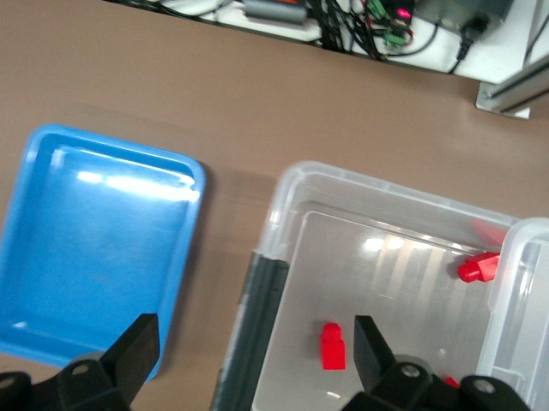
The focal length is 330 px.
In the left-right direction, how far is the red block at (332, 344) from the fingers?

Right by 3.3 inches

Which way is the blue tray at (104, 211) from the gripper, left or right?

Left

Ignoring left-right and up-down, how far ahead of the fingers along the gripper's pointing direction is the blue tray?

13.0 inches

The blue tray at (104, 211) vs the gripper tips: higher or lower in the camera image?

Higher

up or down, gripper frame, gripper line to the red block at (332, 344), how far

Down by 5.6 inches

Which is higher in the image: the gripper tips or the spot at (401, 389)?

The gripper tips

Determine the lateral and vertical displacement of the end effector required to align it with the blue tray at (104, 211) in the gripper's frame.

Left by 9.7 inches, then up by 1.2 inches

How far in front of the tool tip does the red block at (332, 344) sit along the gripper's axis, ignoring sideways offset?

10.4 inches

